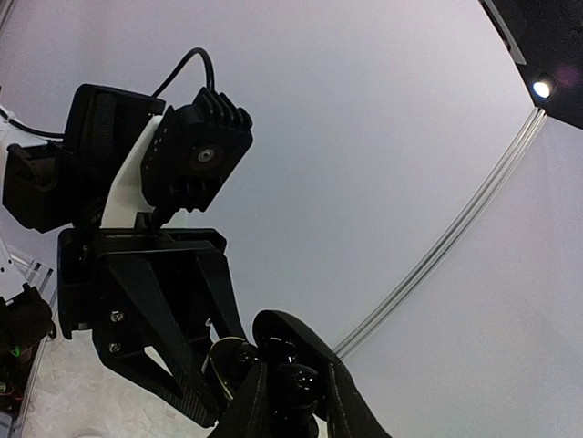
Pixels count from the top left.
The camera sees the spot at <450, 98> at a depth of 21 inches.
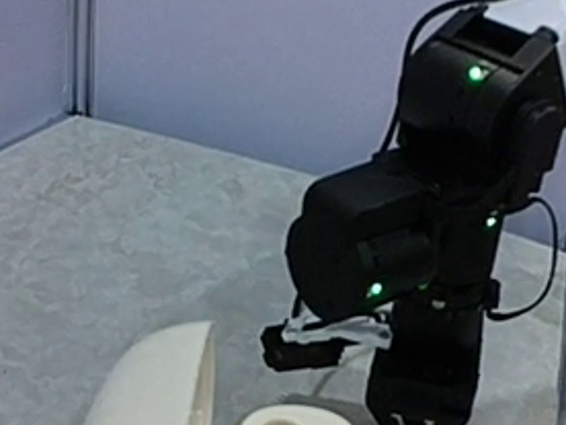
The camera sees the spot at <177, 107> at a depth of 40 inches.
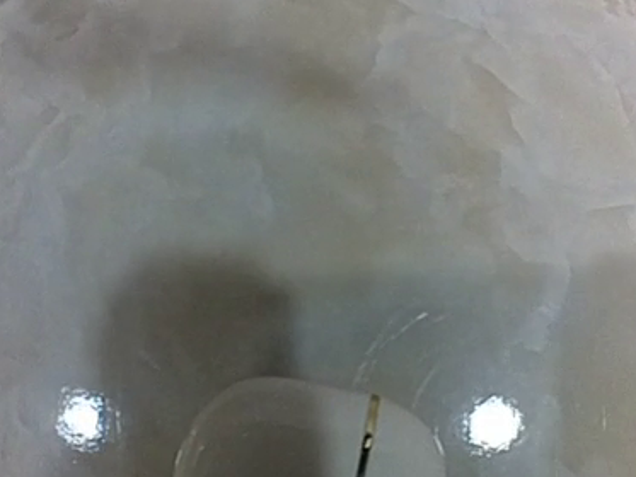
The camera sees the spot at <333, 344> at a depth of 4 inches.
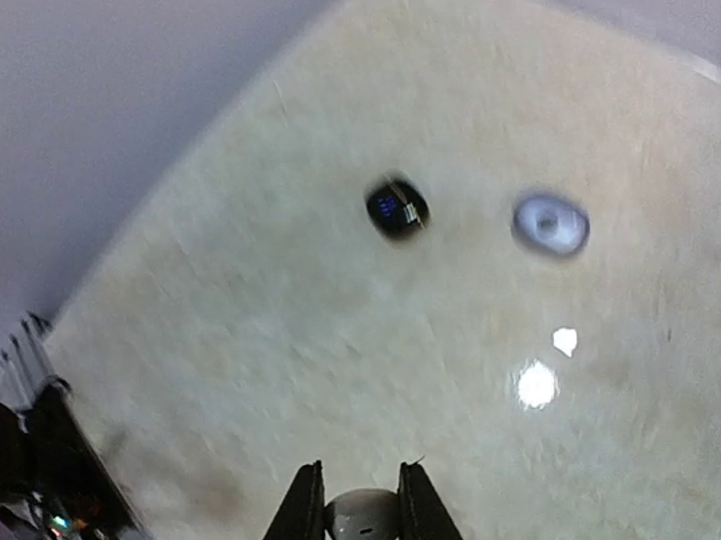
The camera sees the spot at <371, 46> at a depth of 19 inches.
